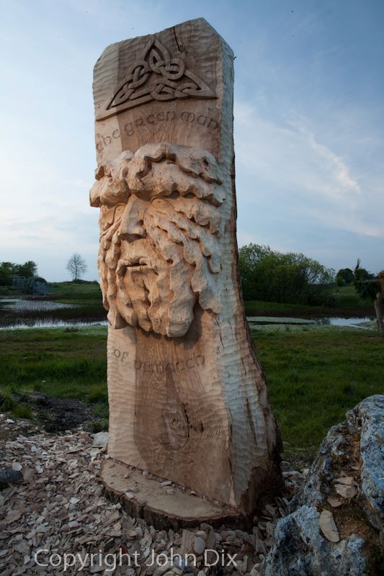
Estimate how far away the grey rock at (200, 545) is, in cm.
256.5
